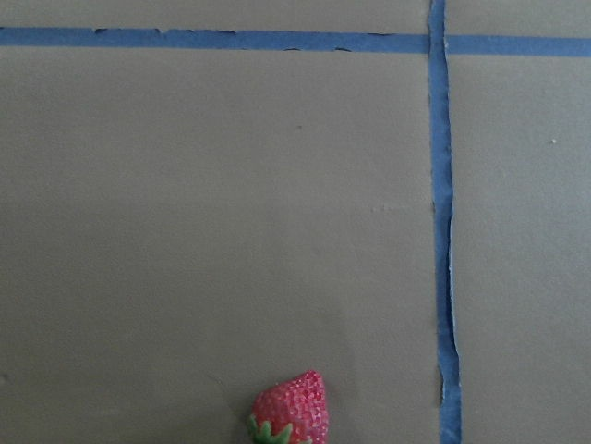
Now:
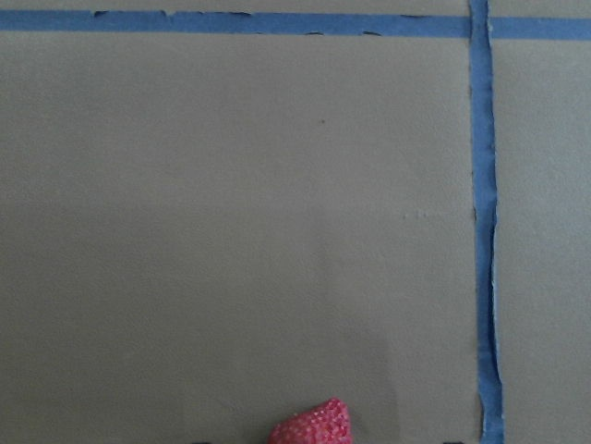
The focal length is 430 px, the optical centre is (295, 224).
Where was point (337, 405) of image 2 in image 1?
[313, 375]
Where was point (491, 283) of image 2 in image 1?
[448, 268]
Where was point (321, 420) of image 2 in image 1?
[299, 387]
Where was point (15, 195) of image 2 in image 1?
[23, 193]
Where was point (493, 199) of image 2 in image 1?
[449, 194]
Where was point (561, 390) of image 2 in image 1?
[511, 361]
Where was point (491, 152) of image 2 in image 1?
[448, 153]
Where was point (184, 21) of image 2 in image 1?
[176, 38]
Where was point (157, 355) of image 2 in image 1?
[153, 335]
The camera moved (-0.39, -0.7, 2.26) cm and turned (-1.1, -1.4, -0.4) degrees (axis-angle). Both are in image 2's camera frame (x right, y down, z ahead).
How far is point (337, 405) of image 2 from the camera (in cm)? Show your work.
Match in image 1: (313, 375)
Lens distortion: small
Corrected for the turn = (313, 375) rotated by (1.1, 1.4, 0.4) degrees = (322, 366)
Shift in y = 366 - 405 = -39 px
Pixels from centre = 366 - 224 = 142 px
Depth = (focal length · move down - pixels from centre · move ahead) / shift = (430 · (-0.7) - 142 · 2.26) / (-39) = (-301 - 320.92) / (-39) = -621.92 / (-39) = 15.9 cm
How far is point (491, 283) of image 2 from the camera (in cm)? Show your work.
Match in image 1: (448, 268)
Lens distortion: small
Corrected for the turn = (448, 268) rotated by (1.1, 1.4, 0.4) degrees = (459, 261)
Shift in x = 459 - 491 = -32 px
Pixels from centre = 459 - 295 = 164 px
Depth = (focal length · move right - pixels from centre · move ahead) / shift = (430 · (-0.39) - 164 · 2.26) / (-32) = (-167.7 - 370.64) / (-32) = -538.34 / (-32) = 16.8 cm
